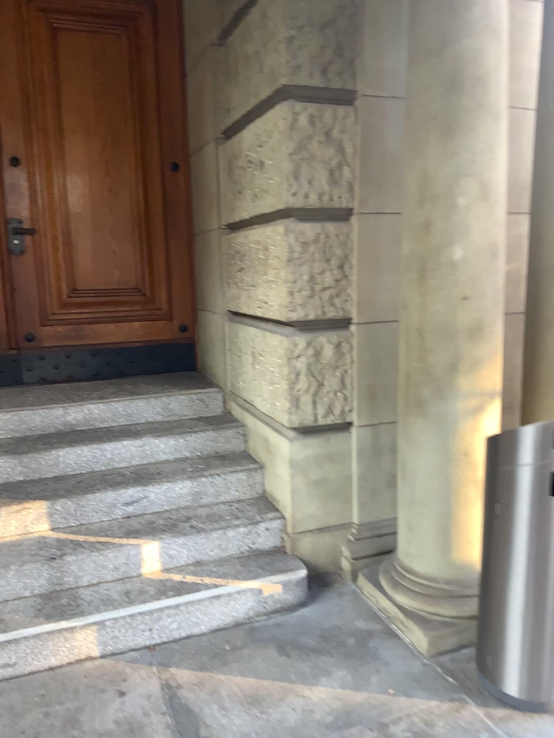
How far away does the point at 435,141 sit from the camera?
7.58ft

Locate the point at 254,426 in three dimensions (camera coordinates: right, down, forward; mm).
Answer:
(-121, 364, 3385)

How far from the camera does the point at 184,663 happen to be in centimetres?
240

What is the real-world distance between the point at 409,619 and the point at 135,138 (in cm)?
331

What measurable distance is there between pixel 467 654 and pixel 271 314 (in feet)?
5.52

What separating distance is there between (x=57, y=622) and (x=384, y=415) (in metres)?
1.71

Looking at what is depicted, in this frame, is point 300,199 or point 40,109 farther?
point 40,109

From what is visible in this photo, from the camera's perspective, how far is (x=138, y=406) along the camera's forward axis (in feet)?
12.0

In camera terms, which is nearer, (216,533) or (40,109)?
(216,533)

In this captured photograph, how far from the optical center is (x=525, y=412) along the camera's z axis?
326cm

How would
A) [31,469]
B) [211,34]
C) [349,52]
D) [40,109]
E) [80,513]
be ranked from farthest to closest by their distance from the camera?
[40,109] > [211,34] > [31,469] > [80,513] > [349,52]

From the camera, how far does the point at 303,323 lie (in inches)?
112

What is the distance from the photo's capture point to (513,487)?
6.63 ft

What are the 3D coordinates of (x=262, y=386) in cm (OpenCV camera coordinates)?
(-7, 13, 319)

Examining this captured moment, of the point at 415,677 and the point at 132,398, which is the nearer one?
the point at 415,677

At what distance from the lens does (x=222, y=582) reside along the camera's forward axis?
107 inches

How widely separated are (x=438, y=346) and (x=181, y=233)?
2394mm

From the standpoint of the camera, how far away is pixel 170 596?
104 inches

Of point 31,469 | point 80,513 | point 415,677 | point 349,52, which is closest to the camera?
point 415,677

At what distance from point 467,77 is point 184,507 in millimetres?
2281

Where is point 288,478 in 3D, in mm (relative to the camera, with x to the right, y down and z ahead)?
(62, 569, 2959)

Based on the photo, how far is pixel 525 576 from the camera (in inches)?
80.6

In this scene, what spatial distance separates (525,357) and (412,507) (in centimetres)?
119
